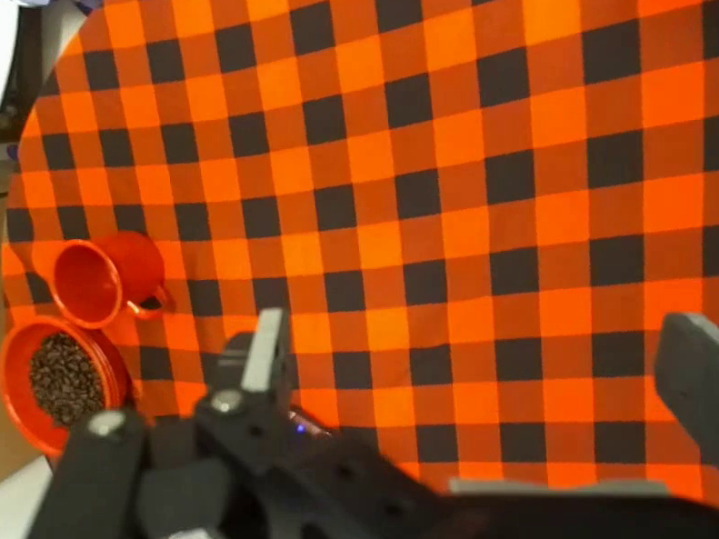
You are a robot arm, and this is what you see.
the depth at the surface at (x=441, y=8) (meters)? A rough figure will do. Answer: 0.54 meters
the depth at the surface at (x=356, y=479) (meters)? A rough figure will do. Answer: 0.09 meters
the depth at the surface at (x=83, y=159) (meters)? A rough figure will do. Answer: 0.73 meters
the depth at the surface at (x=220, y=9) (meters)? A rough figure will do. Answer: 0.62 meters
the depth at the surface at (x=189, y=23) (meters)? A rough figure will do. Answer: 0.63 meters
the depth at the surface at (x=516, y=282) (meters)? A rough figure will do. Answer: 0.58 meters
